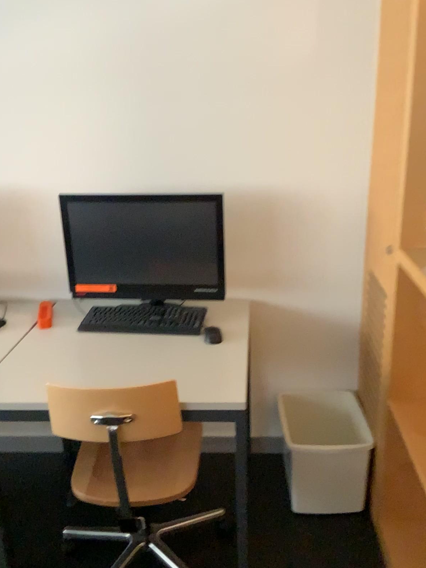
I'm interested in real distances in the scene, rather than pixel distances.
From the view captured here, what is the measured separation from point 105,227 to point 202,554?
118 cm

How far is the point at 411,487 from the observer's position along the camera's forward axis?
1.96 m

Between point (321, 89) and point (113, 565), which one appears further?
point (321, 89)

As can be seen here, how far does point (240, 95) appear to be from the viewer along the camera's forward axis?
6.78 feet

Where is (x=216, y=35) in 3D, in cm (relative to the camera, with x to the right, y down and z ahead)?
(1, -87, 200)

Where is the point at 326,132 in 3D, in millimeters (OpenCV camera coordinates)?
(417, -552, 2092)

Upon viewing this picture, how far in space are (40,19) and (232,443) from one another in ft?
5.67

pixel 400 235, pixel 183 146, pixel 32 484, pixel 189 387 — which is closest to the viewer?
pixel 189 387

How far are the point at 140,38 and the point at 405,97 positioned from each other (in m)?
0.95

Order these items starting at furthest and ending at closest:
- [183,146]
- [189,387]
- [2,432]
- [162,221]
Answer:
[2,432] → [183,146] → [162,221] → [189,387]

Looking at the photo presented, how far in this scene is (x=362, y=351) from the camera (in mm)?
2356

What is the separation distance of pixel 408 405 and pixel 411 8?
1.17m

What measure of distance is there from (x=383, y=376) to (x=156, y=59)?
1.35m

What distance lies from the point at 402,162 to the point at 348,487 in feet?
3.92

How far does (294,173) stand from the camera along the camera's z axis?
7.05ft

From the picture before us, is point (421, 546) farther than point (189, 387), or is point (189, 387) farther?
point (421, 546)

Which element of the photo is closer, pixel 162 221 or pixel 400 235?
pixel 400 235

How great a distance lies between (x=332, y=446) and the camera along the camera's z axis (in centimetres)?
209

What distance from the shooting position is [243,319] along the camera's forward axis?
6.72 feet

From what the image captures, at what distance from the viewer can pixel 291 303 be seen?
2.33 meters

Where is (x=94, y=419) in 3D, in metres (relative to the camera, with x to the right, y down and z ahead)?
(-0.32, 0.36, 1.56)

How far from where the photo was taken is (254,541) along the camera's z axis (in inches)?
80.4

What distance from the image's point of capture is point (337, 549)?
199 cm
